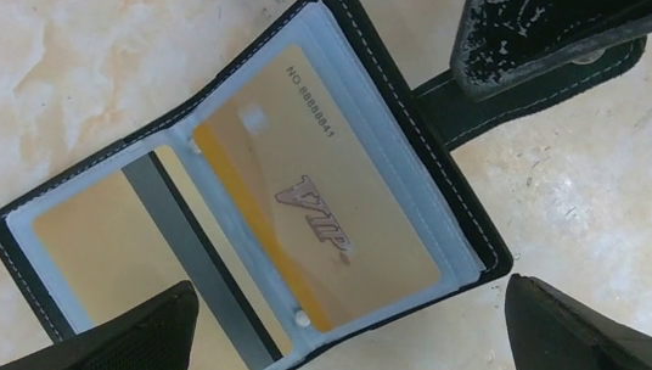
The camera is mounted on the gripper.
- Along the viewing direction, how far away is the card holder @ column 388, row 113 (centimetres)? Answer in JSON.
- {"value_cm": 14.9}
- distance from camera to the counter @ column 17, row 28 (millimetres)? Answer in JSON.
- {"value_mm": 198}
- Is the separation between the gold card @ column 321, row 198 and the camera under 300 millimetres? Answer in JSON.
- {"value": true}
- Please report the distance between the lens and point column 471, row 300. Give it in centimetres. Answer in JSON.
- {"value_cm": 19.4}
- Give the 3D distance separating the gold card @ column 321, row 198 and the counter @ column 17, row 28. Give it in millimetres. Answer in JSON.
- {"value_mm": 129}
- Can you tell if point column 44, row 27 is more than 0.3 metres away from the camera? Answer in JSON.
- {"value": false}
